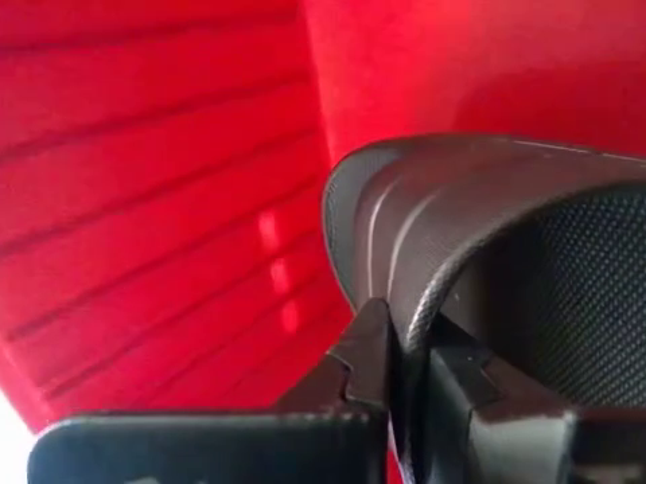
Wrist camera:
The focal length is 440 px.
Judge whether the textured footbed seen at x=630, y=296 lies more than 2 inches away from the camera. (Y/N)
Y
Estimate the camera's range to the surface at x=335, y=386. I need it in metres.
About 0.063 metres from the camera.
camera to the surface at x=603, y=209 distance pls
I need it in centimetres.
10.9 centimetres or so.
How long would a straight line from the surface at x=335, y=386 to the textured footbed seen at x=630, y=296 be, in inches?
Roughly 3.8 inches.
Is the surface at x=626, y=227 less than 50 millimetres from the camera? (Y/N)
N
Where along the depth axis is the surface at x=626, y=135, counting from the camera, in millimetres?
Approximately 165 millimetres.
